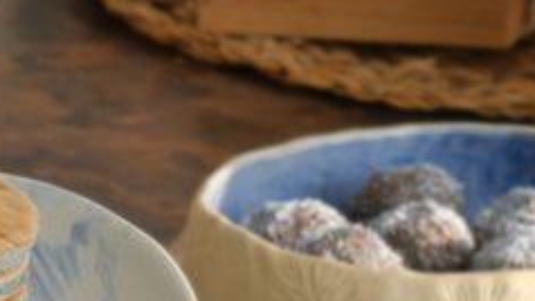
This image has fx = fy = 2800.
depth reading for the energy ball at pixel (405, 189): 830 mm
sensor-to-point (273, 3) distance: 1032 mm
point (437, 250) depth (from camera): 792 mm
farther from lens, point (468, 232) or point (336, 12): point (336, 12)
the energy ball at pixel (405, 189) to point (468, 232) dist: 35 mm
Euclidean point (437, 250)–point (273, 3): 259 mm
